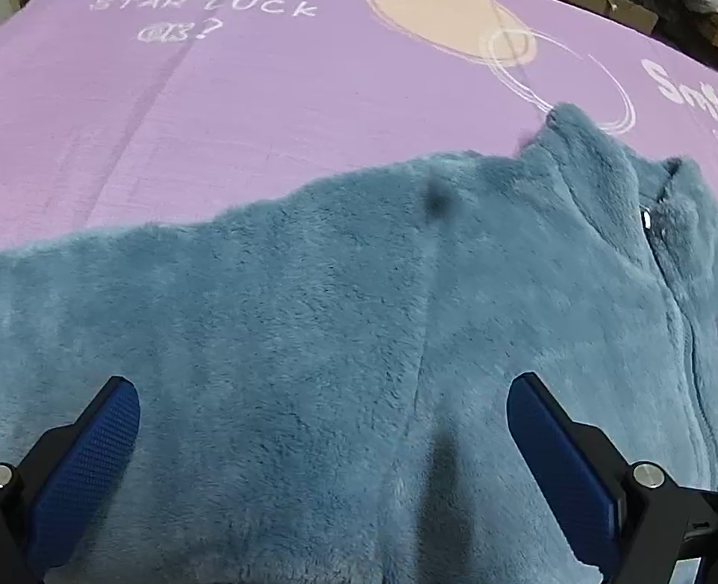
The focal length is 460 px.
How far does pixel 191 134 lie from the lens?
209 mm

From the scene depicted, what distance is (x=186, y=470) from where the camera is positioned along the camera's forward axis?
11.8cm

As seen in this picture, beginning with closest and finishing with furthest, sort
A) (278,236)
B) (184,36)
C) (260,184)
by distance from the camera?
(278,236) < (260,184) < (184,36)

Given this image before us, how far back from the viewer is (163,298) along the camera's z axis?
146mm

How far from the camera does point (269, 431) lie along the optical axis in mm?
130

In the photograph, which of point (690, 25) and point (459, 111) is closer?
point (459, 111)

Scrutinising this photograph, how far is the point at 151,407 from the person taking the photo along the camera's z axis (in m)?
0.126

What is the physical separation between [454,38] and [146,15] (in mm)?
239

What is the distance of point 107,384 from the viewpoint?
0.097 m

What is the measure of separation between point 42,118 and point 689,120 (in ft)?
1.769

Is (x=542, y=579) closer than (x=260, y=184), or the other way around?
(x=542, y=579)

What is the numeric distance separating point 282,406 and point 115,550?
0.223ft

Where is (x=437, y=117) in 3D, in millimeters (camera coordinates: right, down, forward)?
(47, -100, 251)

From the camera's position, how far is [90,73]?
0.224 metres

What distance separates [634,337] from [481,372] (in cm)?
8.3

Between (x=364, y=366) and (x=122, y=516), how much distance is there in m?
0.088

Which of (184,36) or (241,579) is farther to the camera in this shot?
(184,36)

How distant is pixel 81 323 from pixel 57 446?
7.3 cm

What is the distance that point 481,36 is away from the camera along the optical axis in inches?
12.84

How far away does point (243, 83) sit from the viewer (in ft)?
0.780

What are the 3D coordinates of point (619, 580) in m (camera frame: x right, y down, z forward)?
(0.038, 0.042, 0.048)

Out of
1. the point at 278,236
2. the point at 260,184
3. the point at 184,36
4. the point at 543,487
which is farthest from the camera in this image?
the point at 184,36

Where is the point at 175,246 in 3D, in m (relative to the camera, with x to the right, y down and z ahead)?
(-0.067, -0.016, 0.157)
